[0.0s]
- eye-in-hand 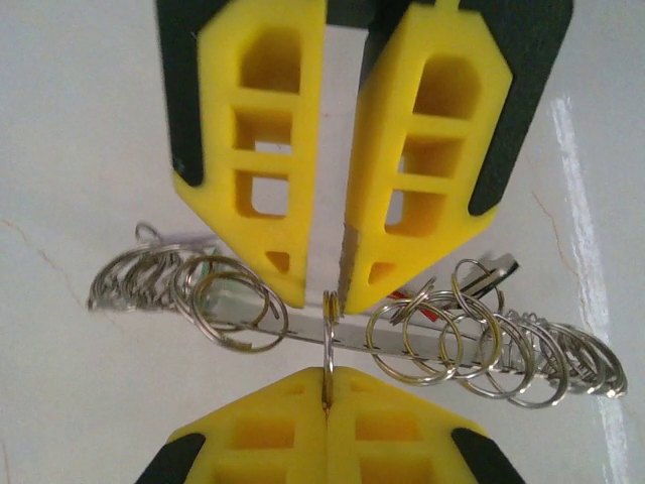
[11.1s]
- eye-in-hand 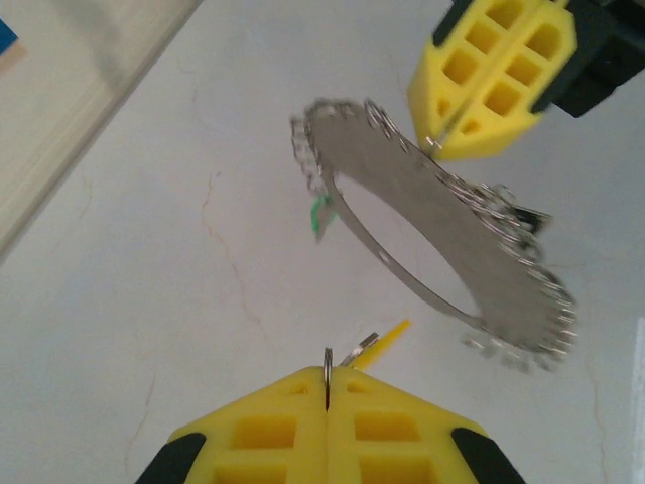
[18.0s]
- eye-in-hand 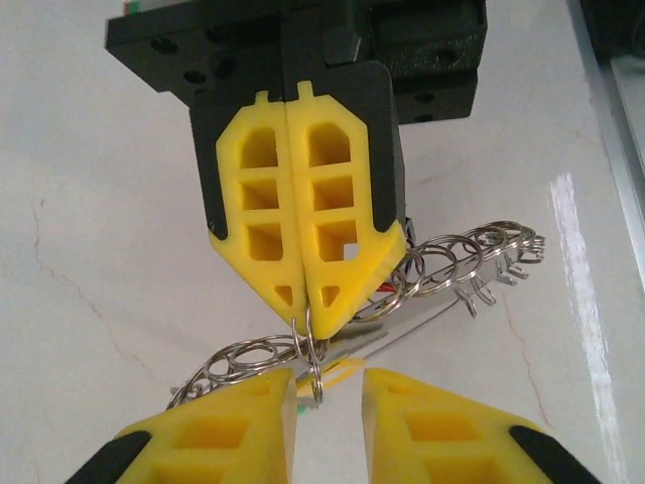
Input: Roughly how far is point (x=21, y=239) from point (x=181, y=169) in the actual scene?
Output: 17.1 cm
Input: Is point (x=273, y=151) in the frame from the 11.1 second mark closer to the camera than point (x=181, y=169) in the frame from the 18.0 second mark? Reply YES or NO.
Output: NO
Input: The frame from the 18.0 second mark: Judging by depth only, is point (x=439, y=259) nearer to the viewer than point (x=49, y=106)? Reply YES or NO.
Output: YES
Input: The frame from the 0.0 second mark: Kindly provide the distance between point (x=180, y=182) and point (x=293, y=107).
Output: 2.5 cm
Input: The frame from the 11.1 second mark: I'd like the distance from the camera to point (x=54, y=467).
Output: 34.5 cm
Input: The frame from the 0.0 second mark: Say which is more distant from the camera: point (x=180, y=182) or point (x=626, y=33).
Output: Point (x=626, y=33)
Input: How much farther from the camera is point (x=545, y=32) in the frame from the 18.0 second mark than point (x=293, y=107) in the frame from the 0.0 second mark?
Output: 23.8 cm
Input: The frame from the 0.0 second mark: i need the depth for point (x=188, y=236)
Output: 24.7 cm
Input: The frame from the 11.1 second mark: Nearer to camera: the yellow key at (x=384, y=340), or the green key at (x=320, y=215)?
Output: The yellow key
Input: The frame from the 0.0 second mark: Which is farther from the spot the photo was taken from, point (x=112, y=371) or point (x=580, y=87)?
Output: Point (x=112, y=371)
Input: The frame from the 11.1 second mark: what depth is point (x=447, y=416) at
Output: 6.7 cm
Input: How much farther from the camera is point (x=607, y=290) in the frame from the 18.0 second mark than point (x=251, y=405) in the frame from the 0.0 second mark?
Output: 17.0 cm
